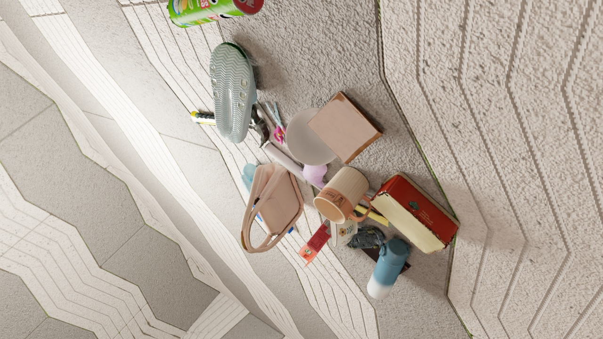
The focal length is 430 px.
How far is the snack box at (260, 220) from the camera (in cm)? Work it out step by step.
Edges: (253, 207), (293, 229)
Physical size parallel to the image plane ≈ 15.9 cm
Apparent size = sqrt((293 - 253)^2 + (229 - 207)^2) = 46 px
Distance = focal length * physical size / apparent size = 430 * 15.9 / 46 = 148.6 cm
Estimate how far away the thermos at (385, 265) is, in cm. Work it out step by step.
Edges: (401, 239), (371, 297)
Physical size parallel to the image plane ≈ 16.7 cm
Apparent size = sqrt((401 - 371)^2 + (297 - 239)^2) = 65 px
Distance = focal length * physical size / apparent size = 430 * 16.7 / 65 = 110.5 cm
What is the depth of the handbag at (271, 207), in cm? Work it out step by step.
Edges: (277, 164), (255, 253)
Physical size parallel to the image plane ≈ 24.8 cm
Apparent size = sqrt((277 - 255)^2 + (253 - 164)^2) = 92 px
Distance = focal length * physical size / apparent size = 430 * 24.8 / 92 = 115.9 cm
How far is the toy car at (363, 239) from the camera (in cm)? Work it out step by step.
Edges: (346, 244), (383, 243)
Physical size parallel to the image plane ≈ 9.6 cm
Apparent size = sqrt((383 - 346)^2 + (244 - 243)^2) = 37 px
Distance = focal length * physical size / apparent size = 430 * 9.6 / 37 = 111.6 cm
